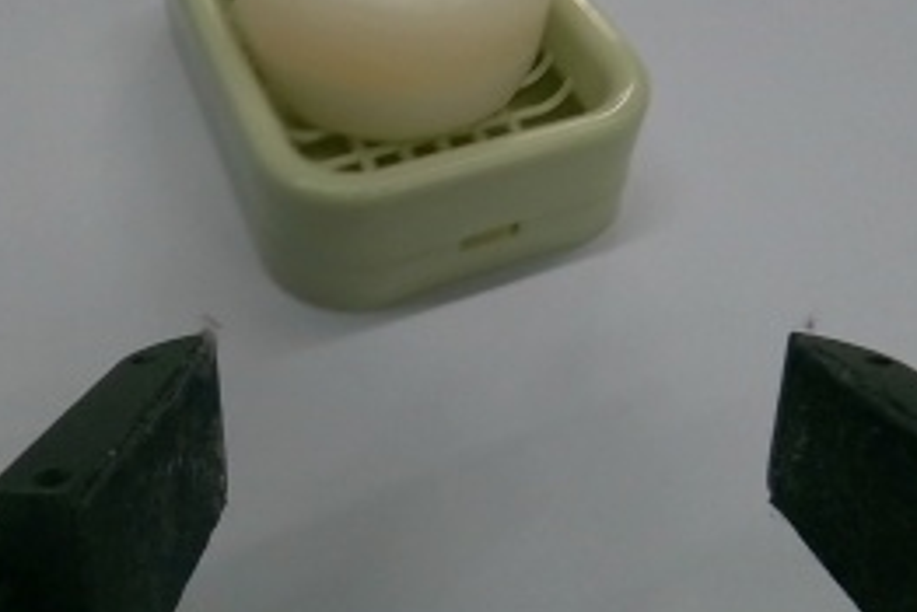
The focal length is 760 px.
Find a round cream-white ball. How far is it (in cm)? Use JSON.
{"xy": [393, 5], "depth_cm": 14.0}
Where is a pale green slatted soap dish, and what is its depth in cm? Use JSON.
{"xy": [383, 222], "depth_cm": 14.2}
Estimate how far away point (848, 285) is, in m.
0.172
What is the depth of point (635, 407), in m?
0.152
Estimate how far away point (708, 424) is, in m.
0.151
